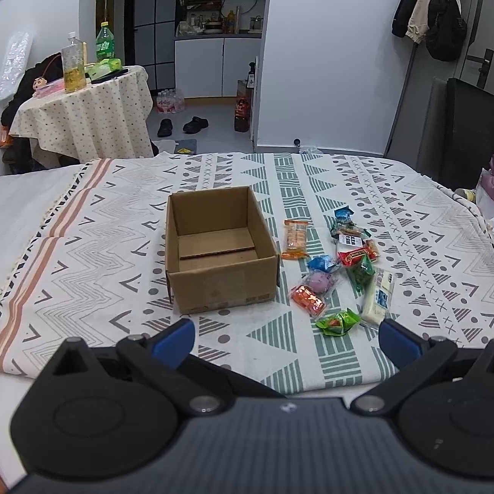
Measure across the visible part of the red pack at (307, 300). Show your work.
Actual span ≈ 5.9 cm
Endpoints: (294, 288), (321, 313)
Span in pixels = √((321 - 294)² + (313 - 288)²) = 37 px
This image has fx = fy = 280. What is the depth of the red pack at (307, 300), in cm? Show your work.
Distance = focal length · actual span / span in pixels = 280 · 5.9 / 37 = 44.6 cm
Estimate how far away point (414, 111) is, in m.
1.46
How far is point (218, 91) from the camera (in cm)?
246.5
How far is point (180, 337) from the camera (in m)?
0.12
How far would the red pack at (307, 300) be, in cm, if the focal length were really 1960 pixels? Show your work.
Distance = focal length · actual span / span in pixels = 1960 · 5.9 / 37 = 312.5 cm
